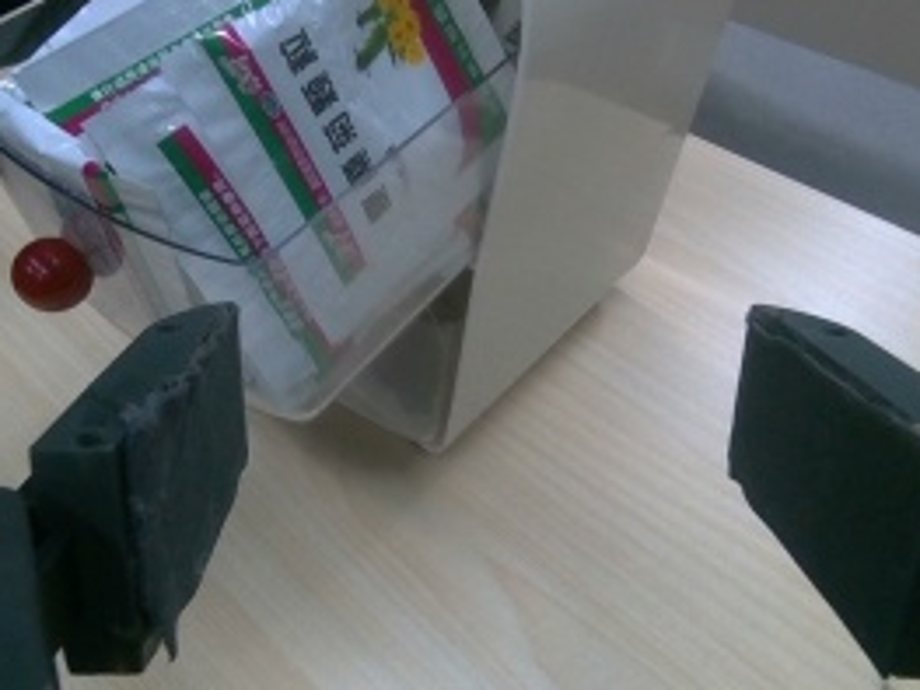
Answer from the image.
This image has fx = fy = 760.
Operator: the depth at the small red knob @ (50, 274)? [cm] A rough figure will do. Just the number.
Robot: 17
